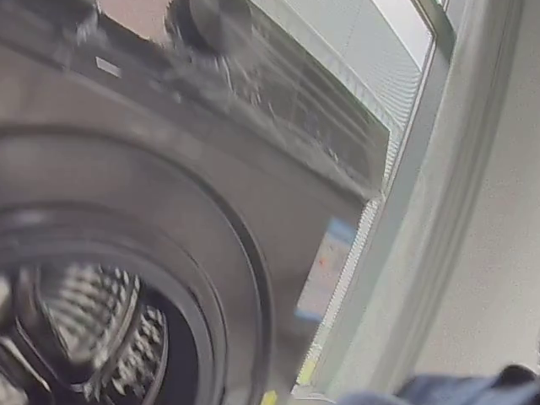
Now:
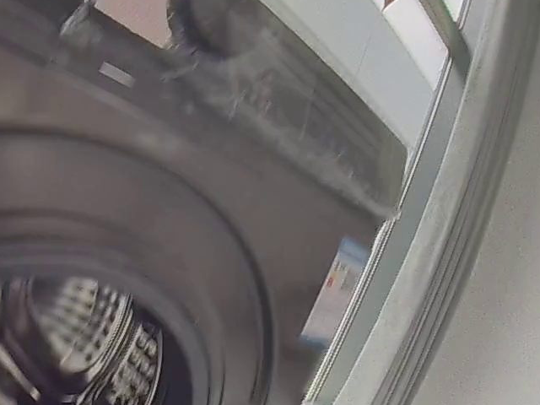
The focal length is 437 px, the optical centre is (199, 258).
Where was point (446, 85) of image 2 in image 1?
[431, 67]
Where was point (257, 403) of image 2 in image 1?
[258, 380]
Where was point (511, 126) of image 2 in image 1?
[497, 106]
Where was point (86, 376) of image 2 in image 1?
[93, 365]
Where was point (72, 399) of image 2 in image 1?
[81, 388]
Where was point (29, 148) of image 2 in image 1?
[46, 145]
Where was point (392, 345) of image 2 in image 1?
[387, 325]
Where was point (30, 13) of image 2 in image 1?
[43, 22]
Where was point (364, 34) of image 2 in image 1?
[349, 17]
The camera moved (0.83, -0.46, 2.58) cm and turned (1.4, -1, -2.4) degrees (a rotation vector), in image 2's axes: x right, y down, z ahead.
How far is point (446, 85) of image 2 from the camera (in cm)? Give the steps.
Same point in image 1: (431, 67)
Lens distortion: too large to triangulate
Depth ≈ 193.5 cm
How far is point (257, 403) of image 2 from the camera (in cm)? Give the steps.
Same point in image 1: (258, 380)
Lens distortion: too large to triangulate
Depth ≈ 42.4 cm
